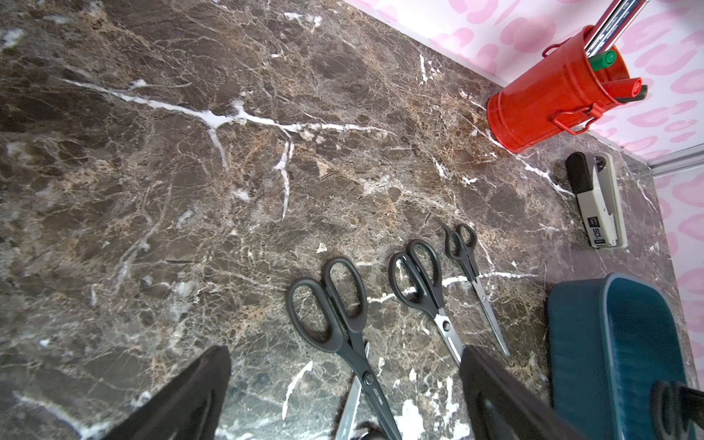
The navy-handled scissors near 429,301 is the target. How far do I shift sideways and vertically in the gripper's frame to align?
Right 0.087 meters and down 0.095 meters
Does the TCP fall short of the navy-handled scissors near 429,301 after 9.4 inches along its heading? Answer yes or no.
No
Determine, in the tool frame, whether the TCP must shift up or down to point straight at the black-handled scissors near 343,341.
Down
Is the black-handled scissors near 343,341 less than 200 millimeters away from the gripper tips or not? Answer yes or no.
Yes
